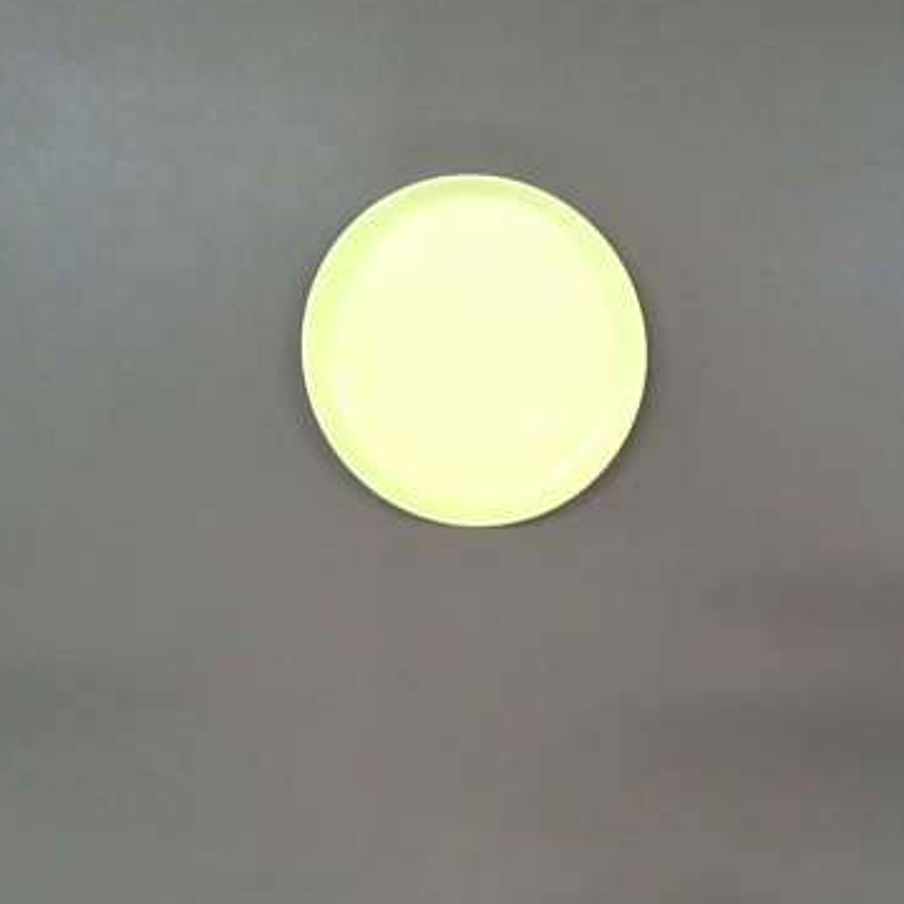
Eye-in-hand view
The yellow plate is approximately 18 centimetres in width.
